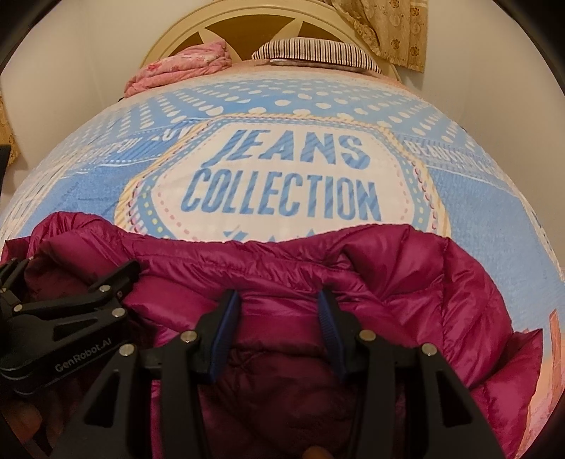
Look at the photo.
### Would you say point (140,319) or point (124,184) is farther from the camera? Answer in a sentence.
That's point (124,184).

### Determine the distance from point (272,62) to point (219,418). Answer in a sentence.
That's roughly 120.2 centimeters.

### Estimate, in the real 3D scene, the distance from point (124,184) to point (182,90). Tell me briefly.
approx 57.2 centimeters

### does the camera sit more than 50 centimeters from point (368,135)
No.

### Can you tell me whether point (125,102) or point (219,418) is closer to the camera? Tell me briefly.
Closer: point (219,418)

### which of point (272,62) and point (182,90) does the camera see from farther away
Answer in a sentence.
I think point (272,62).

